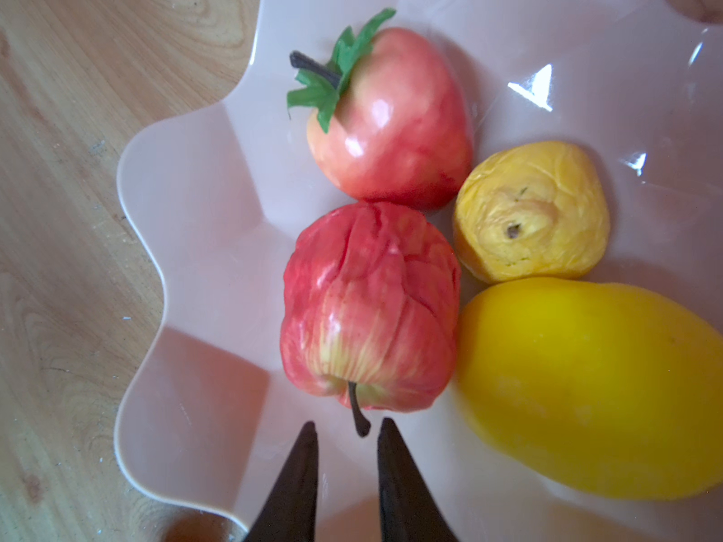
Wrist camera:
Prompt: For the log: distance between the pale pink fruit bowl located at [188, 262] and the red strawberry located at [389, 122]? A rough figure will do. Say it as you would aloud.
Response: Ten centimetres

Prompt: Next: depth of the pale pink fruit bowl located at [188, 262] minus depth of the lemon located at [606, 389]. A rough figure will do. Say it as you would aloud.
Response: Four centimetres

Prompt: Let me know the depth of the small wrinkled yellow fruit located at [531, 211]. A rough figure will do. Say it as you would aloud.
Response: Ten centimetres

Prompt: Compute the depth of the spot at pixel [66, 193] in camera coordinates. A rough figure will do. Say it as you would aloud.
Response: Nineteen centimetres

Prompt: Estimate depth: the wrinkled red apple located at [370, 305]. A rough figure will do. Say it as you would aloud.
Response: Eight centimetres

